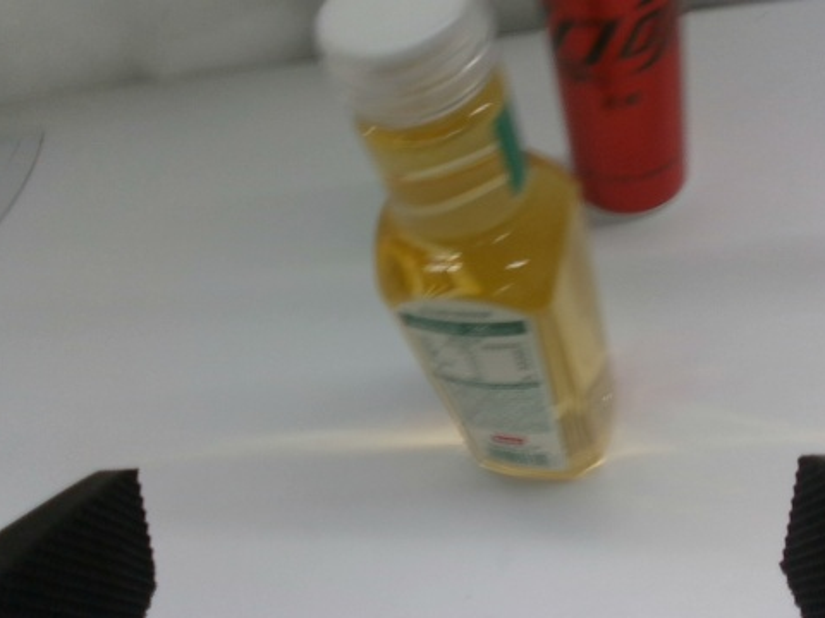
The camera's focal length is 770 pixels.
which way to nudge the arm for the red can at 614,35, left or right
(a) left
(b) right
=> b
What's the approach-axis offset to the red can at 614,35 from the fingertips?
(a) 357 mm
(b) 220 mm
=> b
Does the yellow bottle at 485,273 lie closer than 160 mm to the tips of the claw?
(a) Yes
(b) No
=> a
